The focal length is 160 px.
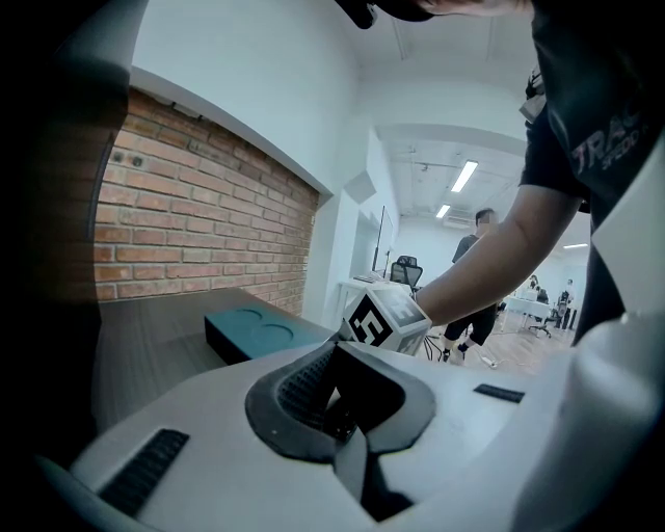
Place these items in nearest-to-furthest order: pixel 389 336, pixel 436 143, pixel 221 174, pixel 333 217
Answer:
pixel 389 336, pixel 221 174, pixel 333 217, pixel 436 143

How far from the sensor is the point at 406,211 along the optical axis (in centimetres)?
465.9

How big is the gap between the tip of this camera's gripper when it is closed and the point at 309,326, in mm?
404

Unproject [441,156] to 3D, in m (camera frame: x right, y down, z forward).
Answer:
(2.004, -2.031, 2.250)

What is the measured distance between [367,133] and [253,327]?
140.7 centimetres

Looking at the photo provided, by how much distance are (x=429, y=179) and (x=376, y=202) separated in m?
2.115

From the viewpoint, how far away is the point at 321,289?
45.93 inches

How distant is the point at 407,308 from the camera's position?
0.167 m

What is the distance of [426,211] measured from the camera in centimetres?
440.5

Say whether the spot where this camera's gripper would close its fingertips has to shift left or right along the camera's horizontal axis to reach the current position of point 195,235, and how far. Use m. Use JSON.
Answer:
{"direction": "left", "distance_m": 0.542}

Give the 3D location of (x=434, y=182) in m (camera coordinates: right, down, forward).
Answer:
(2.441, -1.997, 3.159)

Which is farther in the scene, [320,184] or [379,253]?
[379,253]

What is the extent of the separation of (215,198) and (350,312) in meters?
0.691

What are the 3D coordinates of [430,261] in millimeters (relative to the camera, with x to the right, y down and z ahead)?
(3059, -109, 4504)

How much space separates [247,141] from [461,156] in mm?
3431

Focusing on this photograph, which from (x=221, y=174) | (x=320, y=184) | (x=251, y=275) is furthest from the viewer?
(x=320, y=184)

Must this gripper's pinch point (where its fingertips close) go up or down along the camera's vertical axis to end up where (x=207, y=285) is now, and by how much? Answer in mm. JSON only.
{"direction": "down", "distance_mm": 34}

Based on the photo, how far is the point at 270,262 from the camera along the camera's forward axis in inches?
34.43

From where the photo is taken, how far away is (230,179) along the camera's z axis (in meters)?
0.560

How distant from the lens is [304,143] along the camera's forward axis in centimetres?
73.2

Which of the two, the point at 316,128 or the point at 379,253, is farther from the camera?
the point at 379,253

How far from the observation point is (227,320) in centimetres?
28.9

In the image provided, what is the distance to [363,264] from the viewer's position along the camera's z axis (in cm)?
216.7

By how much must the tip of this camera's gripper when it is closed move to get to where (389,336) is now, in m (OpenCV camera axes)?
(0.046, 0.017, 0.031)

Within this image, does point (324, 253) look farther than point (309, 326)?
Yes

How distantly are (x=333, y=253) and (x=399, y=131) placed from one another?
48.94 inches

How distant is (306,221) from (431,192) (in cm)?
419.9
